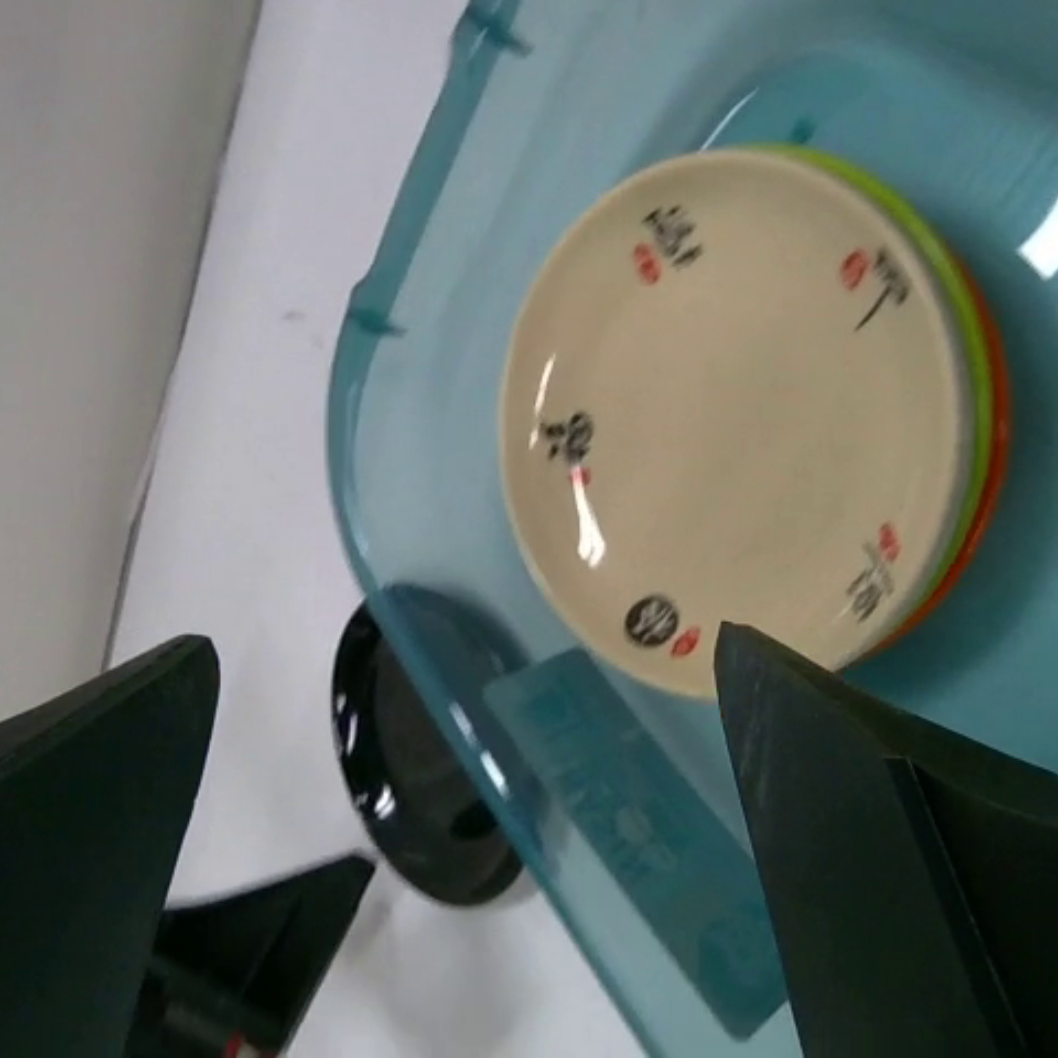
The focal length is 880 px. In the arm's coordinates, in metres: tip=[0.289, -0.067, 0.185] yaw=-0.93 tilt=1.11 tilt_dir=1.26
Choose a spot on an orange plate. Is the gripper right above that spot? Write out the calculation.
Orange plate: pixel (948, 583)
Going straight down, the gripper lands at: (825, 588)
Error right in the picture ≈ 0.023 m
Error up in the picture ≈ 0.001 m
Picture right, in the arm's axes = (cos(yaw), sin(yaw)) = (cos(-0.93), sin(-0.93)) = (0.598, -0.802)
Picture up, in the arm's axes = (-sin(yaw), cos(yaw)) = (0.802, 0.598)
Move = error right × picture right + error up × picture up = 0.023 × (0.598, -0.802) + 0.001 × (0.802, 0.598) = (0.015, -0.018) m
Target = tip + move = (0.289, -0.067) + (0.015, -0.018) = (0.304, -0.085) m
Distance to move = √(0.015² + (-0.018)²) = 0.023 m
Lined up (within 0.02 m)? 0.023 ≥ 0.02, so no
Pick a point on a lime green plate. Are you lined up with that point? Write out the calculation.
Lime green plate: pixel (915, 223)
Going straight down, the gripper lands at: (825, 588)
Error right in the picture ≈ 0.025 m
Error up in the picture ≈ 0.086 m
Picture right, in the arm's axes = (cos(yaw), sin(yaw)) = (cos(-0.93), sin(-0.93)) = (0.598, -0.802)
Picture up, in the arm's axes = (-sin(yaw), cos(yaw)) = (0.802, 0.598)
Move = error right × picture right + error up × picture up = 0.025 × (0.598, -0.802) + 0.086 × (0.802, 0.598) = (0.084, 0.031) m
Target = tip + move = (0.289, -0.067) + (0.084, 0.031) = (0.373, -0.036) m
Distance to move = √(0.084² + 0.031²) = 0.090 m
Lined up (within 0.02 m)? 0.090 ≥ 0.02, so no
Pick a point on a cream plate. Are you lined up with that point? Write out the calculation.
Cream plate: pixel (741, 417)
Going straight down, the gripper lands at: (825, 588)
Error right in the picture ≈ -0.025 m
Error up in the picture ≈ 0.045 m
Picture right, in the arm's axes = (cos(yaw), sin(yaw)) = (cos(-0.93), sin(-0.93)) = (0.598, -0.802)
Picture up, in the arm's axes = (-sin(yaw), cos(yaw)) = (0.802, 0.598)
Move = error right × picture right + error up × picture up = -0.025 × (0.598, -0.802) + 0.045 × (0.802, 0.598) = (0.021, 0.047) m
Target = tip + move = (0.289, -0.067) + (0.021, 0.047) = (0.310, -0.020) m
Distance to move = √(0.021² + 0.047²) = 0.051 m
Lined up (within 0.02 m)? 0.051 ≥ 0.02, so no
